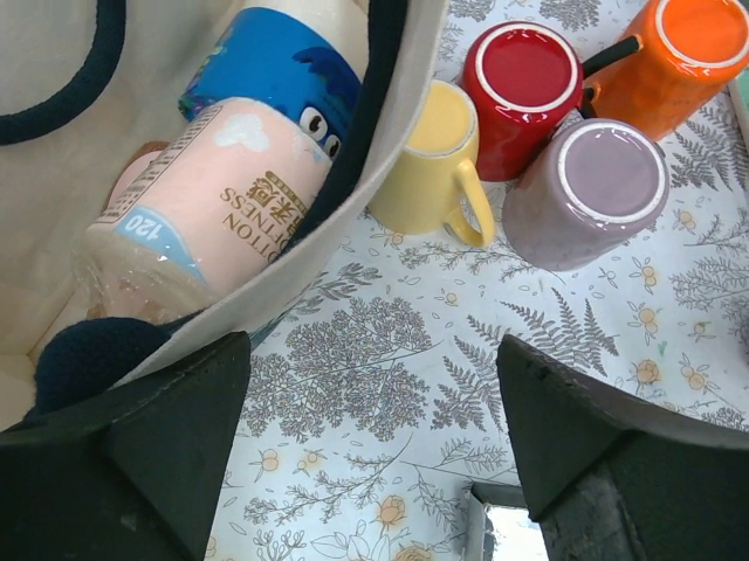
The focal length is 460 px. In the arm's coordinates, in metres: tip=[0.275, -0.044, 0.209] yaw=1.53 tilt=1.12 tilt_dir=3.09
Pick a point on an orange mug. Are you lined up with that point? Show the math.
Orange mug: pixel (693, 52)
Where the gripper would land, going straight down: (364, 376)
Offset right in the picture ≈ 0.224 m
Offset up in the picture ≈ 0.219 m
Picture right, in the arm's axes = (cos(yaw), sin(yaw)) = (cos(1.53), sin(1.53)) = (0.041, 0.999)
Picture up, in the arm's axes = (-sin(yaw), cos(yaw)) = (-0.999, 0.041)
Move = offset right · picture right + offset up · picture up = 0.224 · (0.041, 0.999) + 0.219 · (-0.999, 0.041) = (-0.210, 0.233) m
Goal = tip + move = (0.275, -0.044) + (-0.210, 0.233) = (0.065, 0.189) m
Length of the move = √((-0.210)² + 0.233²) = 0.314 m
Lined up (within 0.02 m)? 0.314 ≥ 0.02, so no
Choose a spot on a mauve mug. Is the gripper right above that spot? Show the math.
Mauve mug: pixel (593, 189)
Where the gripper would land, going straight down: (364, 376)
Offset right in the picture ≈ 0.143 m
Offset up in the picture ≈ 0.114 m
Picture right, in the arm's axes = (cos(yaw), sin(yaw)) = (cos(1.53), sin(1.53)) = (0.041, 0.999)
Picture up, in the arm's axes = (-sin(yaw), cos(yaw)) = (-0.999, 0.041)
Move = offset right · picture right + offset up · picture up = 0.143 · (0.041, 0.999) + 0.114 · (-0.999, 0.041) = (-0.108, 0.148) m
Goal = tip + move = (0.275, -0.044) + (-0.108, 0.148) = (0.167, 0.104) m
Length of the move = √((-0.108)² + 0.148²) = 0.183 m
Lined up (within 0.02 m)? 0.183 ≥ 0.02, so no
